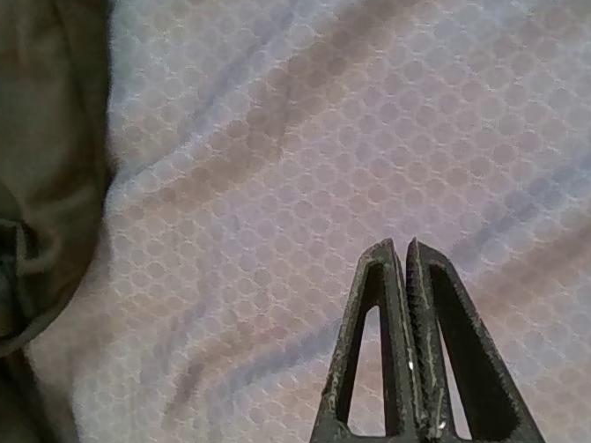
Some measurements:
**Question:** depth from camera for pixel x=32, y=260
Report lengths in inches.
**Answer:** 10.3 in

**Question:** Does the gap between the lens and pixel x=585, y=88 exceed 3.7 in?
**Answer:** yes

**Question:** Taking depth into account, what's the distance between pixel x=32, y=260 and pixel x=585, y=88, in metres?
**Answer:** 0.236 m

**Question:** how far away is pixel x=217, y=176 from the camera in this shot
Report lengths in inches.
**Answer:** 9.7 in

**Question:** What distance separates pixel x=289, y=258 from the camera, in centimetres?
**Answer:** 24.0 cm

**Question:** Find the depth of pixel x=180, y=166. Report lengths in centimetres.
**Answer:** 25.0 cm

